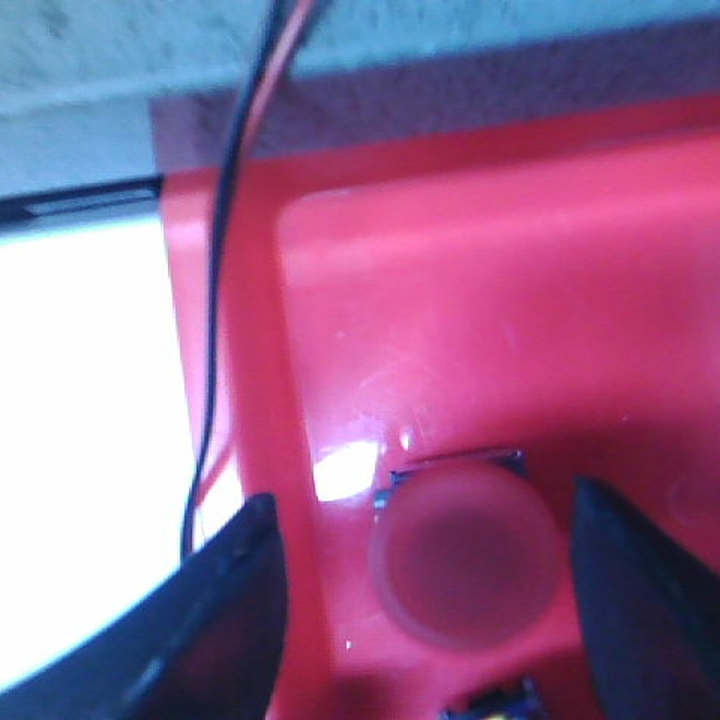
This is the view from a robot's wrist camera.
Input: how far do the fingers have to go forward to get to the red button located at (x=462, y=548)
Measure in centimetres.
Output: ~2.2cm.
